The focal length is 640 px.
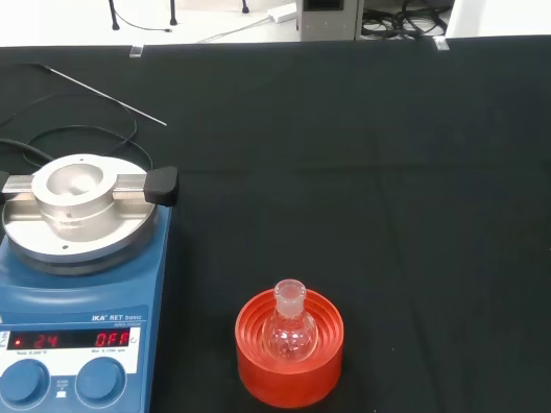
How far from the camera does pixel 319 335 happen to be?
0.563 metres

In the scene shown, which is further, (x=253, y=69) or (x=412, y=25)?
(x=412, y=25)

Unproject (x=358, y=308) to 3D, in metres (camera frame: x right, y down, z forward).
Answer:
(0.082, 0.101, 0.636)

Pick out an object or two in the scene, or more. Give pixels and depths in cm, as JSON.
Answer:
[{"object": "flask", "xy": [289, 329], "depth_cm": 54.5}]

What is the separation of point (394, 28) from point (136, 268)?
2.508 m

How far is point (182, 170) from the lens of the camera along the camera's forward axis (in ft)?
2.630

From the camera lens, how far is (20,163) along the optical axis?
81.2 centimetres

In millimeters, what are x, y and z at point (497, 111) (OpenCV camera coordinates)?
(314, -136, 906)

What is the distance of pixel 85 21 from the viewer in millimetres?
2775

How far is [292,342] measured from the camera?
0.548 m

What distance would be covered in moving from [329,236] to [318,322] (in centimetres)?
16.0

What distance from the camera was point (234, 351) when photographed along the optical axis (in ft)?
1.957

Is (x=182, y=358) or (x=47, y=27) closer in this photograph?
(x=182, y=358)

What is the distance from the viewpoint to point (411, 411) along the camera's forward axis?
552 mm

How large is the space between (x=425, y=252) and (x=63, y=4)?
8.712 ft

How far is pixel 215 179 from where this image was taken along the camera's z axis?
787mm

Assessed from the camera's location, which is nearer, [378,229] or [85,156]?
[85,156]

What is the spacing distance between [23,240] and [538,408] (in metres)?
0.475
